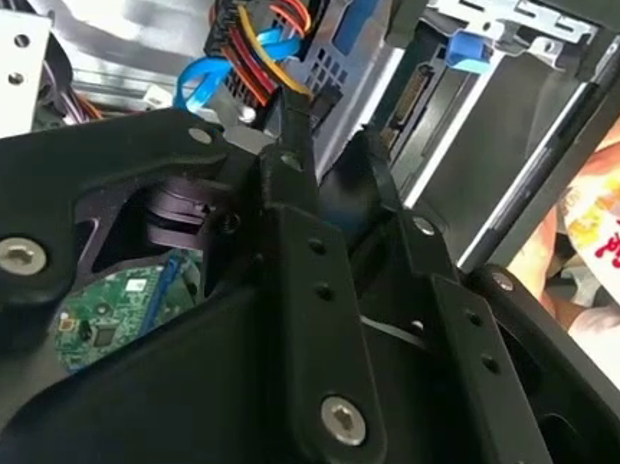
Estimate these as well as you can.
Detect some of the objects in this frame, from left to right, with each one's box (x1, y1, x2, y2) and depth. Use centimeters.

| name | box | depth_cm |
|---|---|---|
| green circuit board | [55, 266, 164, 371] | 41.3 |
| blue flat cable | [174, 29, 301, 112] | 23.7 |
| blue plastic clip | [446, 30, 491, 75] | 19.9 |

